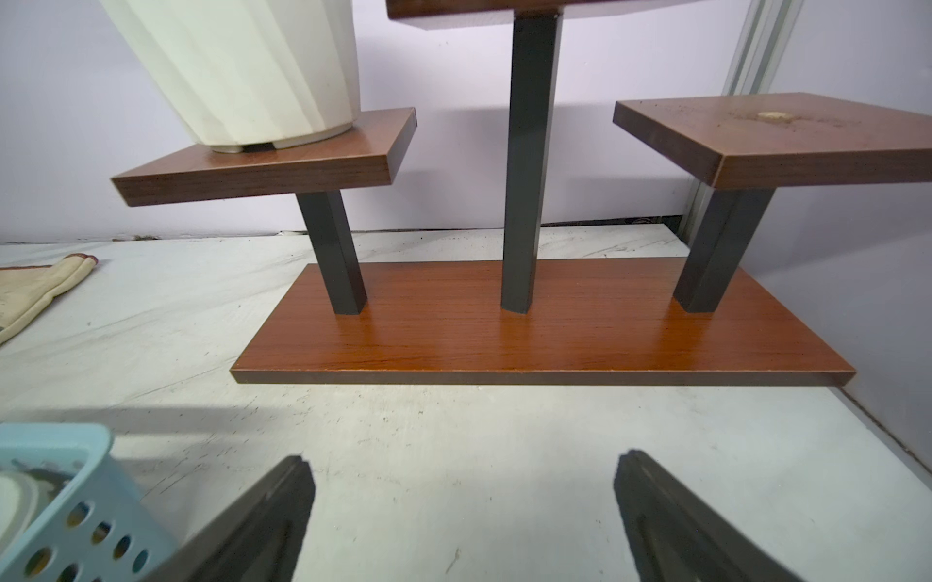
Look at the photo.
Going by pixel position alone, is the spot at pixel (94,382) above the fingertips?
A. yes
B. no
A
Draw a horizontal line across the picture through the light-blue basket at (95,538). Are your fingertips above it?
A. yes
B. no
A
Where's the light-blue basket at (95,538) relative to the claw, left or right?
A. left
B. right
A
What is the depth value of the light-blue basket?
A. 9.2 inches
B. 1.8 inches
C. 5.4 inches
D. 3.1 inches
C
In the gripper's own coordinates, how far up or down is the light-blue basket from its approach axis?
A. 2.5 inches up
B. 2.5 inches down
B
